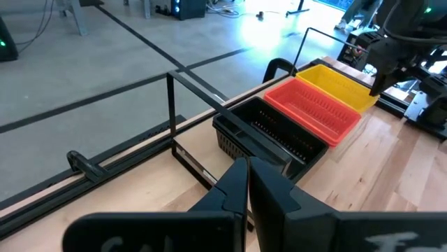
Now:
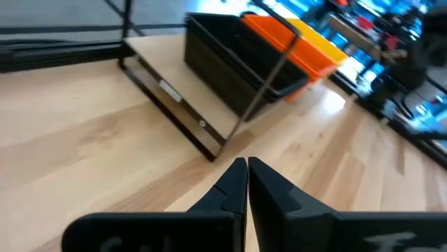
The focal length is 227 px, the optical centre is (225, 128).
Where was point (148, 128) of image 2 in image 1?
hidden
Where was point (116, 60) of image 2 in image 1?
[171, 149]
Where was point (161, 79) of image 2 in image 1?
[203, 168]
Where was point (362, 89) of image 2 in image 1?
[414, 108]
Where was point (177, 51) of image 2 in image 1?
[214, 136]
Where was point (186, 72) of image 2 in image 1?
[223, 156]
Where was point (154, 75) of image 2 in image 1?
[198, 165]
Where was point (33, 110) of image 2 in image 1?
[123, 210]
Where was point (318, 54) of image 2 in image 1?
[341, 108]
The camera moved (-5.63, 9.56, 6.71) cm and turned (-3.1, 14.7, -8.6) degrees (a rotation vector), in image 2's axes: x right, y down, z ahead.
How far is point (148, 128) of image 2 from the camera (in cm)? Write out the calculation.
Match in image 1: hidden, so can't triangulate
Estimated depth ≈ 28.0 cm
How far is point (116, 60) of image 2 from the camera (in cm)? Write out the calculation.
Match in image 1: (171, 149)
Lens distortion: small
With the camera's turn undone = (171, 149) rotated by (3.1, -14.7, 8.6) degrees = (102, 124)
Disparity in y = 124 - 60 = 64 px
Pixels from centre = 124 - 128 = -4 px
Depth = (focal length * move down - pixels from centre * move ahead) / disparity = (227 * 9.56 - (-4) * 6.71) / 64 = (2170.12 - (-26.84)) / 64 = 2196.96 / 64 = 34.3 cm
